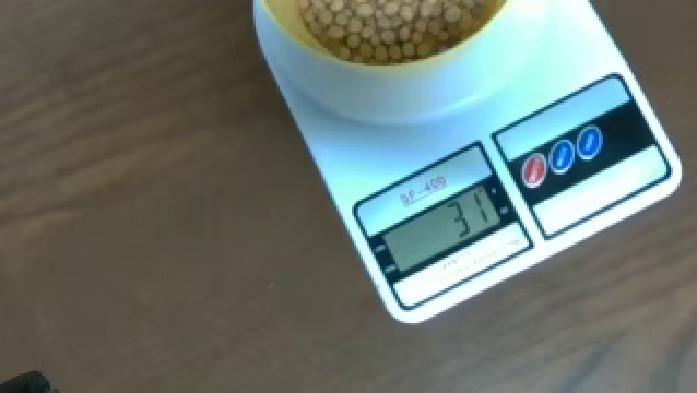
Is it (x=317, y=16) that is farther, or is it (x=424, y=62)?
(x=317, y=16)

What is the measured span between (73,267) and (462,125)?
0.684 ft

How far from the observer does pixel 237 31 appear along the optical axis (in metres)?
0.381

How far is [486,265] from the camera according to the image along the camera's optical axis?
322mm

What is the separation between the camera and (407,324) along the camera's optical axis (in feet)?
1.112

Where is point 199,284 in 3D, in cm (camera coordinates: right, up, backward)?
(-7.2, -4.3, -36.0)

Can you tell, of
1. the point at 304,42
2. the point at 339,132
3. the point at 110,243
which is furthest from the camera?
the point at 110,243

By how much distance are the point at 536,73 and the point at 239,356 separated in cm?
19.6

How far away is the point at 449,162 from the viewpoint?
32.7 cm

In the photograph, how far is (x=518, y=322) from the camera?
33.0cm

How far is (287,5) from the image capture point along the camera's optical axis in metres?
0.314

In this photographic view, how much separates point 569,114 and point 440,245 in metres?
0.085

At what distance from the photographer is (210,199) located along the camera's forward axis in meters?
0.367

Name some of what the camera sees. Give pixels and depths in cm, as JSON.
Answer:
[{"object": "white scale", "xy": [593, 31], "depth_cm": 32.5}]

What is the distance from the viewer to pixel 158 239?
0.368 m

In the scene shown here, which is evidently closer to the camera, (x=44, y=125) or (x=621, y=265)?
(x=621, y=265)

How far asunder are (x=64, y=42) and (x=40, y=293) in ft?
0.443

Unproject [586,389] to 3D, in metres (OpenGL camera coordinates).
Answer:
(0.110, -0.089, -0.320)
